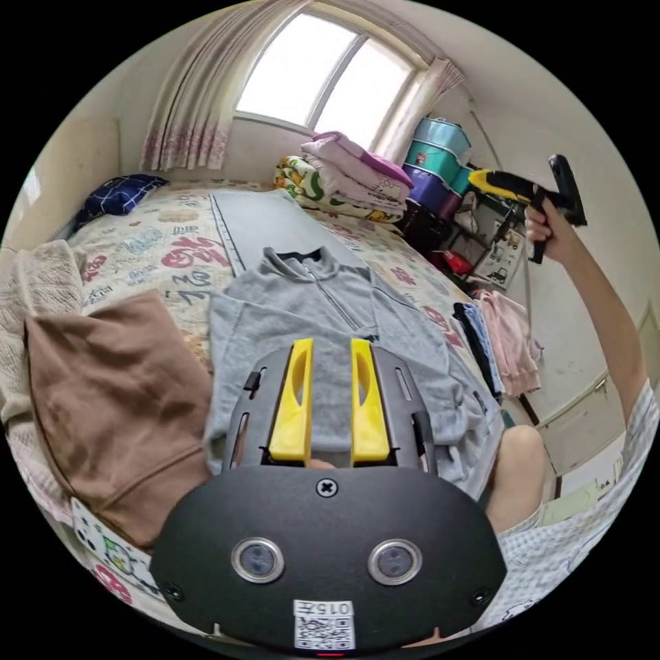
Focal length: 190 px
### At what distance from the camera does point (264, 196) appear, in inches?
about 41.9 in

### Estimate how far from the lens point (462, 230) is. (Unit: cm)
about 199.6 cm

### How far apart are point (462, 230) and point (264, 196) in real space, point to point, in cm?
about 243.1 cm

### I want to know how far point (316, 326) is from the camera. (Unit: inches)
about 17.0 in

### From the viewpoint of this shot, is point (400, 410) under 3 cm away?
no

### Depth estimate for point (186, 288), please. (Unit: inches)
about 15.4 in

